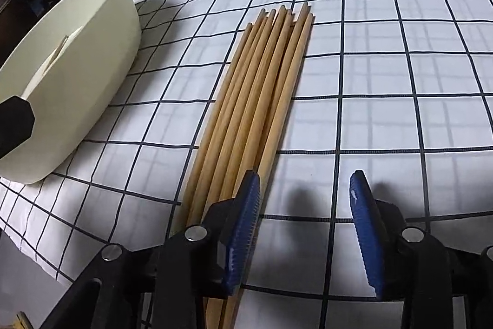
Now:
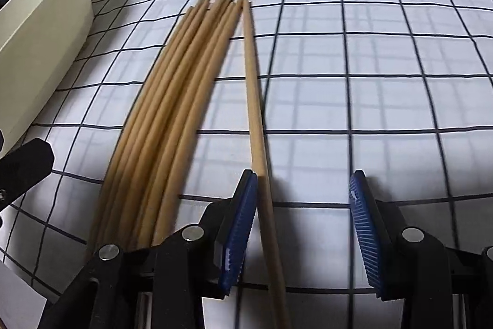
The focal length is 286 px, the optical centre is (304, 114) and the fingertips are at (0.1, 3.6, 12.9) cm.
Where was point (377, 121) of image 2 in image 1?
[444, 140]
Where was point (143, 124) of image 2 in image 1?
[223, 143]
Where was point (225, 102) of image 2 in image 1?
[299, 121]
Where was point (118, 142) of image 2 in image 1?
[187, 161]
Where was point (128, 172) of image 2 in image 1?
[202, 192]
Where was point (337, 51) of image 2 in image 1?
[402, 70]
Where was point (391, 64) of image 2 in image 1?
[453, 83]
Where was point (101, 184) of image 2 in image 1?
[171, 203]
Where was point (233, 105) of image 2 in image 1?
[308, 125]
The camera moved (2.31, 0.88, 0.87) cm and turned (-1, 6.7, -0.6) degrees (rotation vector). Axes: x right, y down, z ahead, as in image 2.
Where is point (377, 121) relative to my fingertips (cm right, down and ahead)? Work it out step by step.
In image 1: (444, 140)
Lens distortion: too large to triangulate
Estimated depth ≈ 14.8 cm
Right of the camera = (x - centre x) · depth / focal length = (377 - 304) · 14.8 / 286 = 3.8 cm
Down from the camera = (y - centre y) · depth / focal length = (121 - 114) · 14.8 / 286 = 0.4 cm
From the fingertips = (right, down, depth) - fingertips = (3.8, 0.4, 14.8) - (0.1, 3.6, 12.9) = (3.7, -3.2, 1.9) cm
Would the fingertips close on that exact spot? no
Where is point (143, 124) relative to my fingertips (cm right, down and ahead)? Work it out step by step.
In image 1: (223, 143)
Lens distortion: too large to triangulate
Estimated depth ≈ 15.3 cm
Right of the camera ≈ -9.7 cm
Down from the camera ≈ 0.6 cm
From the fingertips = (right, down, depth) - fingertips = (-9.7, 0.6, 15.3) - (0.1, 3.6, 12.9) = (-9.8, -3.0, 2.4) cm
Would the fingertips close on that exact spot? no
